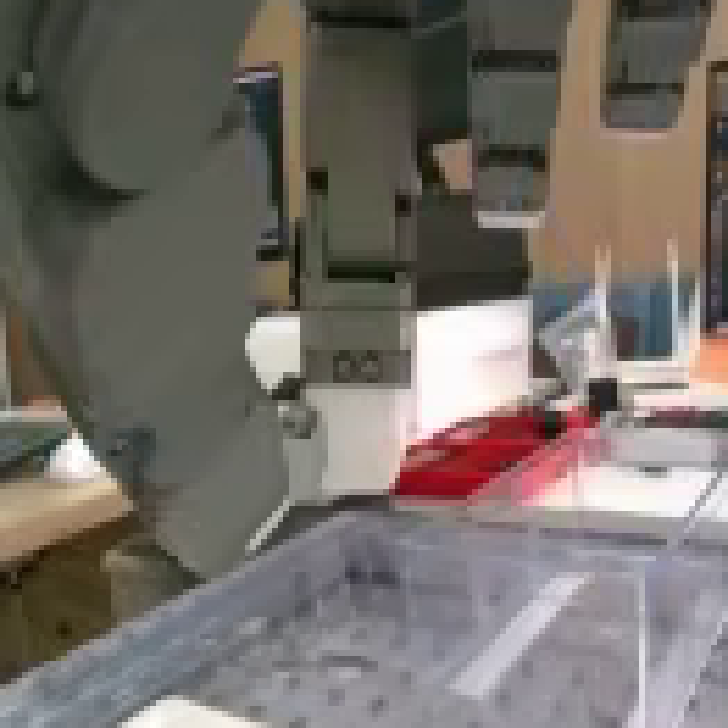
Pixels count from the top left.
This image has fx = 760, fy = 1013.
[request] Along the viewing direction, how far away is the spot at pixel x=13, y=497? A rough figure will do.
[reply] Roughly 93 centimeters.
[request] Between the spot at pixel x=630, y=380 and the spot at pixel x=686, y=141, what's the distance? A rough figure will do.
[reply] Roughly 144 centimeters.
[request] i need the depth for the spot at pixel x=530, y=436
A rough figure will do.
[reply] Roughly 98 centimeters.
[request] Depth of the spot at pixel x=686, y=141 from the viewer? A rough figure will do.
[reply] Roughly 249 centimeters.
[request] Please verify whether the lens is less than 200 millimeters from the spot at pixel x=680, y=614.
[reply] No.
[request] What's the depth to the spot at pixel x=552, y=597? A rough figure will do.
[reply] Roughly 29 centimeters.
